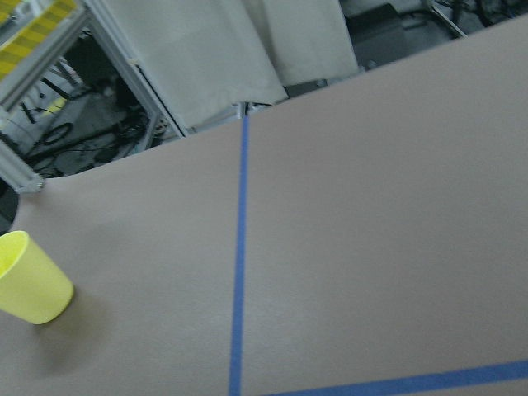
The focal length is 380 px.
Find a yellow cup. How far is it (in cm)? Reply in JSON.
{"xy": [35, 289], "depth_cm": 39.6}
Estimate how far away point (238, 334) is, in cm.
31.6
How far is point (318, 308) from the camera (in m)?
0.302
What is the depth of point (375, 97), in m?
0.445
